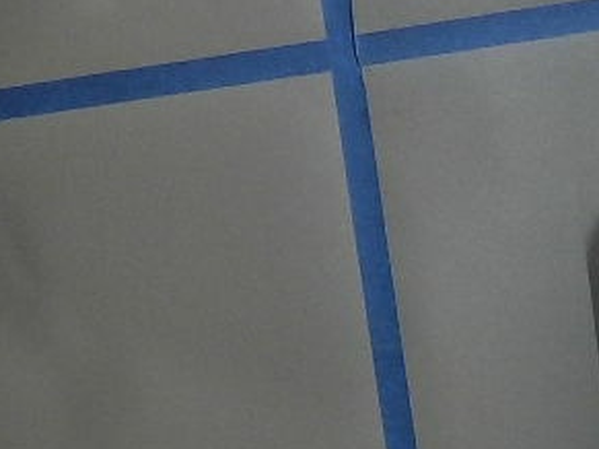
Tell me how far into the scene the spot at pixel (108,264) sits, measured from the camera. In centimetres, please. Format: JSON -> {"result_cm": 30.7}
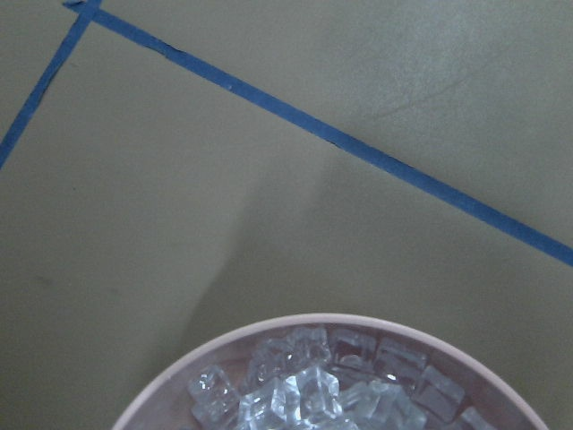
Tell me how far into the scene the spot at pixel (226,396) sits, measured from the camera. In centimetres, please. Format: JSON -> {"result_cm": 20.8}
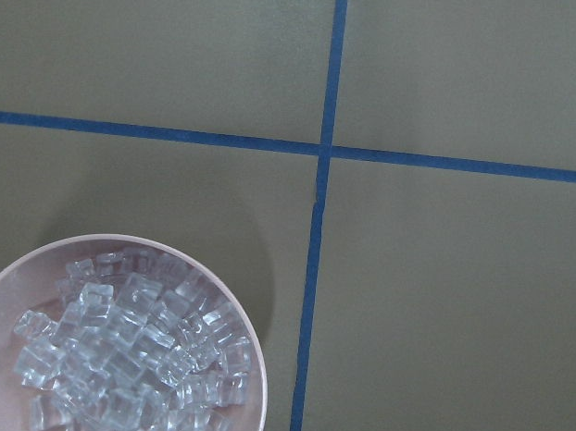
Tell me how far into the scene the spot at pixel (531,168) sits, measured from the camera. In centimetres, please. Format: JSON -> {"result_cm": 36.6}
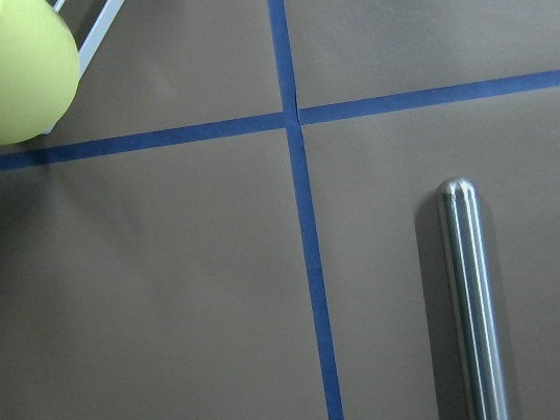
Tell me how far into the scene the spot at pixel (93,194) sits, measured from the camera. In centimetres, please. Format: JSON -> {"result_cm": 30.9}
